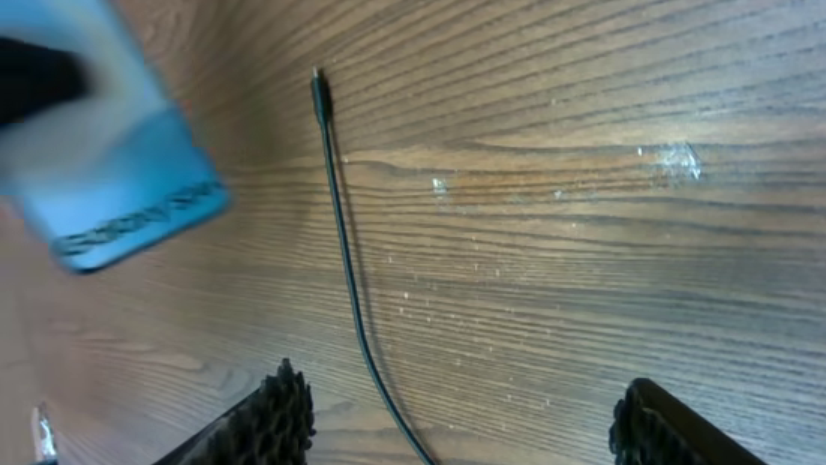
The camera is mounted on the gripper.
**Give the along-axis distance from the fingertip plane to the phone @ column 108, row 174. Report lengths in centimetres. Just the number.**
13.2

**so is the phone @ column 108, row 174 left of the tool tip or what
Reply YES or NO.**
YES

